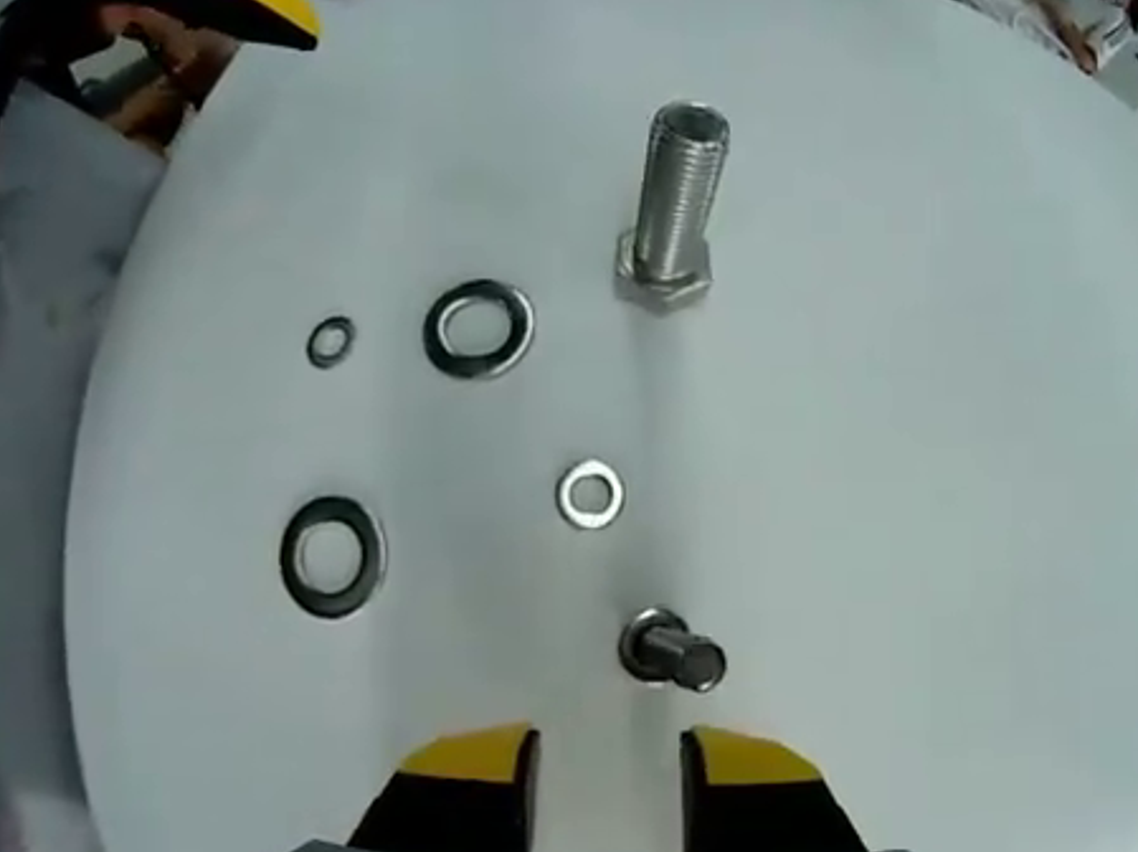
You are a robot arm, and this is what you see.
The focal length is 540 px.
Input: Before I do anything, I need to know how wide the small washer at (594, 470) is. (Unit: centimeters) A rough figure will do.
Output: 2 cm
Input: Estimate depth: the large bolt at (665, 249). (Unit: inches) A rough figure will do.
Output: 5 in
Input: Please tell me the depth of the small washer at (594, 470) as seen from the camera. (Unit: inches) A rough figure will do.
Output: 6 in
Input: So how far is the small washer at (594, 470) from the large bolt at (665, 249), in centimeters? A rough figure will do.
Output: 7 cm
